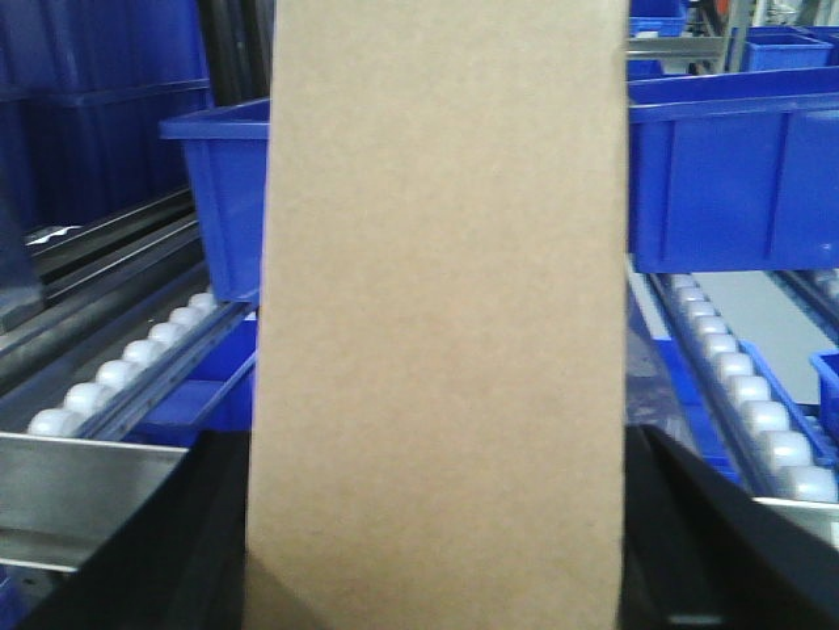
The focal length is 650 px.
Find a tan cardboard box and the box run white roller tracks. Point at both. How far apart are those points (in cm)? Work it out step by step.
Tan cardboard box: at (438, 316), depth ≈ 8.6 cm
Box run white roller tracks: at (118, 376), depth ≈ 49.7 cm
Gap across the image ≈ 23.9 cm
Depth gap = 49.7 − 8.6 = 41.1 cm
Straight-line distance = √(gap across the image² + depth gap²) = √(23.9² + 41.1²) = 47.5 cm
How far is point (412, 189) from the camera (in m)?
0.086
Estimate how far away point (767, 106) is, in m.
0.561
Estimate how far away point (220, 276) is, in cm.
61.6
